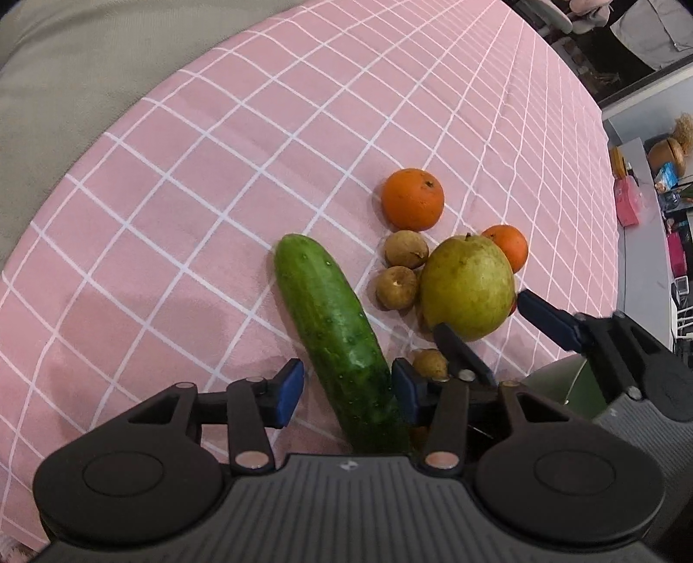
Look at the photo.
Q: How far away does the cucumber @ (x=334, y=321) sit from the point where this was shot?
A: About 165 millimeters.
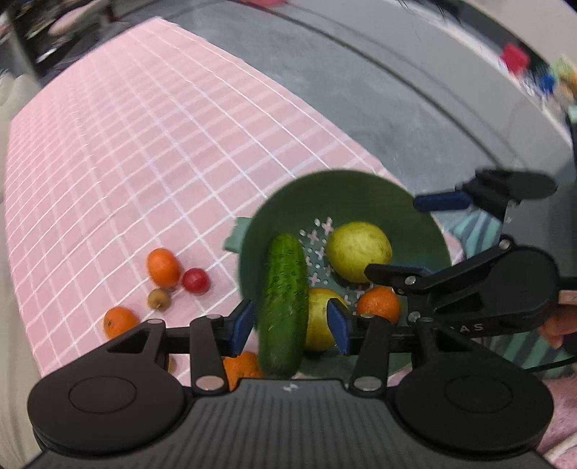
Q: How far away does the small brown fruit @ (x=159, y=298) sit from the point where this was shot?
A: About 267 millimeters.
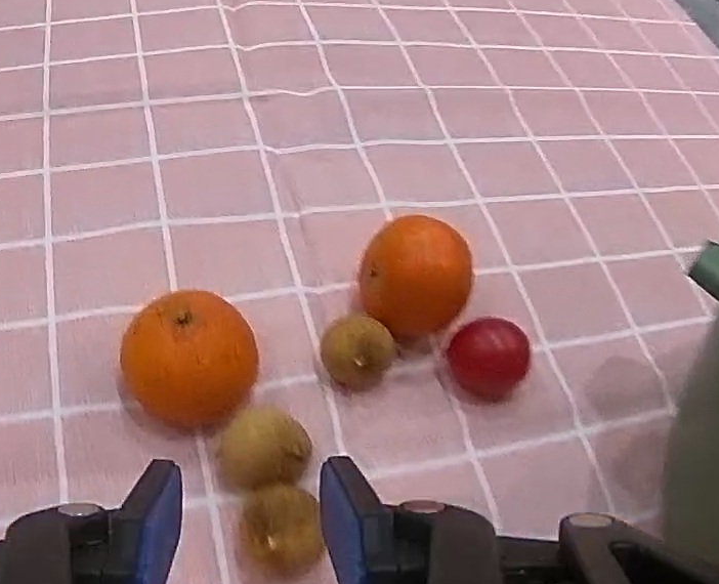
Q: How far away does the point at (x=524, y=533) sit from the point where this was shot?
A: About 259 millimeters.
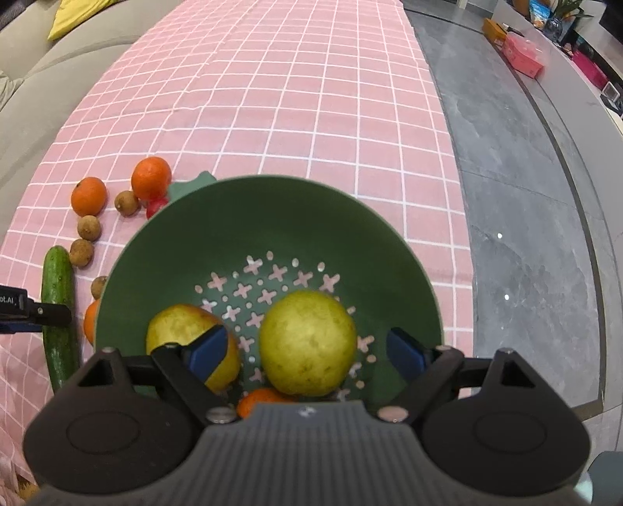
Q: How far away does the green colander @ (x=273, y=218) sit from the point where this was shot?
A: About 195 millimeters.
